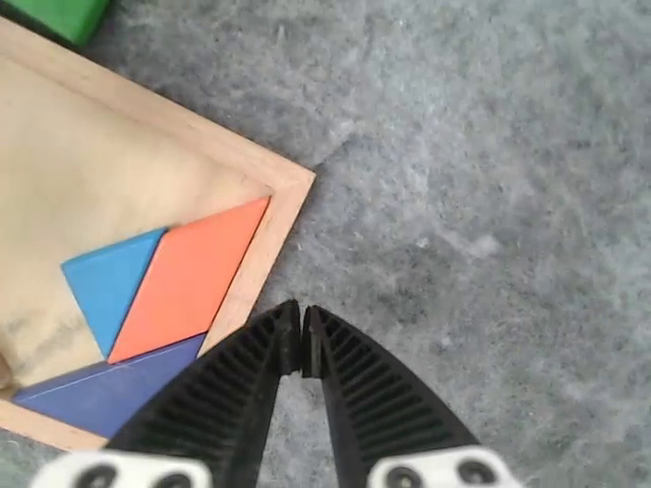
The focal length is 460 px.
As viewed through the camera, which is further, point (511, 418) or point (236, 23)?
point (511, 418)

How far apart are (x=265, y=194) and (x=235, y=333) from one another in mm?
55

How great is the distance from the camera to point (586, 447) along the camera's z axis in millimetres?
184

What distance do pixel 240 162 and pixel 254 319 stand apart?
5.3 centimetres

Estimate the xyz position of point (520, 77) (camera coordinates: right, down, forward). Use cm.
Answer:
(6.3, -5.7, 15.7)

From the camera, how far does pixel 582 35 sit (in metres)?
0.16

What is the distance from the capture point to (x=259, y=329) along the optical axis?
0.12m

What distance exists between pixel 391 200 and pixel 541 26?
7.7cm

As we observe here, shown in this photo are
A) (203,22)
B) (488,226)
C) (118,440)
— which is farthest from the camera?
(488,226)

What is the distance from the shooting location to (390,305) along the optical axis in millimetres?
166

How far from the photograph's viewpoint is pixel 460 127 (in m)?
0.16

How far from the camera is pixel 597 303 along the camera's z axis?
174 mm

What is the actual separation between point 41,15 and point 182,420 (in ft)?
0.40

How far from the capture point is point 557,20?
0.509 feet

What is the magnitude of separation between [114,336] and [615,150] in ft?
0.60

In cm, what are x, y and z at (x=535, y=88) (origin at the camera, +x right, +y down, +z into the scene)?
(6.9, -5.3, 15.8)

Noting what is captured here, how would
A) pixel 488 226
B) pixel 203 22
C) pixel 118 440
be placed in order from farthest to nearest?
pixel 488 226 → pixel 203 22 → pixel 118 440

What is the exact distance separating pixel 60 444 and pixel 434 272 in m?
0.14

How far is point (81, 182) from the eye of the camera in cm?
14.7

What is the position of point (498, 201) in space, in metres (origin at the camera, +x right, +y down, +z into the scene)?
(0.058, -0.015, 0.163)

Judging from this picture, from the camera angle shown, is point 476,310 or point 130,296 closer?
point 130,296

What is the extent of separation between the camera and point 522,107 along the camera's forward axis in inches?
6.25
